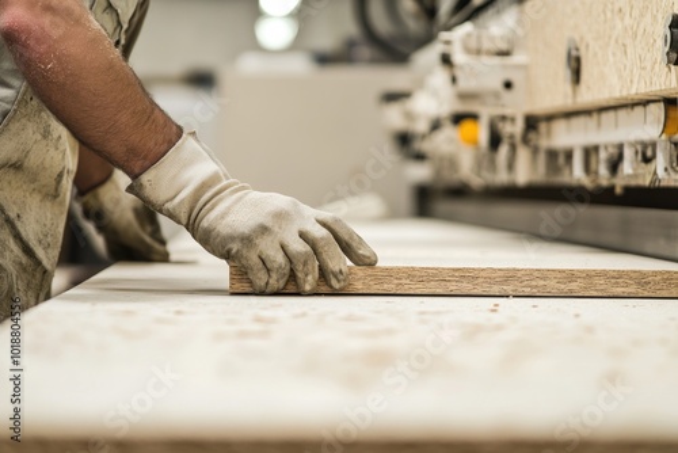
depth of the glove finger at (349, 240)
1.33 m
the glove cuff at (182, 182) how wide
0.08 m
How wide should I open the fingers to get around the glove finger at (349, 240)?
0.02 m
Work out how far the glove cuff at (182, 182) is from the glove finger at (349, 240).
0.18 m
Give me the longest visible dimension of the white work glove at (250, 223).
0.24 m
